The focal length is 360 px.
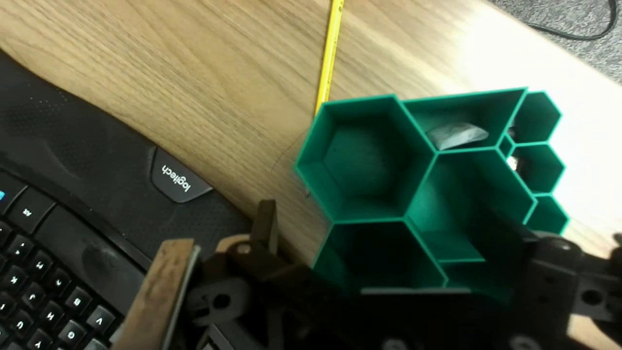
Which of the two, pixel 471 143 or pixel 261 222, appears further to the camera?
pixel 471 143

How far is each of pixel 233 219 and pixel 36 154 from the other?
0.14 m

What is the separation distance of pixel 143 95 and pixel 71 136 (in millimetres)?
55

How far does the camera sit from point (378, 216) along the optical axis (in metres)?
0.17

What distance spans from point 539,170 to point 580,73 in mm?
66

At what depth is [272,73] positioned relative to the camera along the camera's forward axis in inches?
9.83

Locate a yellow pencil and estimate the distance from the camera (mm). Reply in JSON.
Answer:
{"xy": [331, 53], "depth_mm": 240}

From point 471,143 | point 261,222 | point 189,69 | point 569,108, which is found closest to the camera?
point 261,222

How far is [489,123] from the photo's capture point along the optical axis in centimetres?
19.0

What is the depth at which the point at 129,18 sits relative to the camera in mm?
259

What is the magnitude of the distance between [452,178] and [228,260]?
168 millimetres

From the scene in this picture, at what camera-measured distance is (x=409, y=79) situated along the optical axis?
243 millimetres

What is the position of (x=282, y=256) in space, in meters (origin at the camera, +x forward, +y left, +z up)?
(0.247, 0.021, -0.056)

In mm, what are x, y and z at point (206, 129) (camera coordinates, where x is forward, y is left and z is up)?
(253, 75, 33)

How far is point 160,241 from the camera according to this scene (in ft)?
0.76

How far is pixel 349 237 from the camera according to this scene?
233 millimetres

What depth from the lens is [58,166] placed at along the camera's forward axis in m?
0.24

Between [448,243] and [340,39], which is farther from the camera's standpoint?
[340,39]
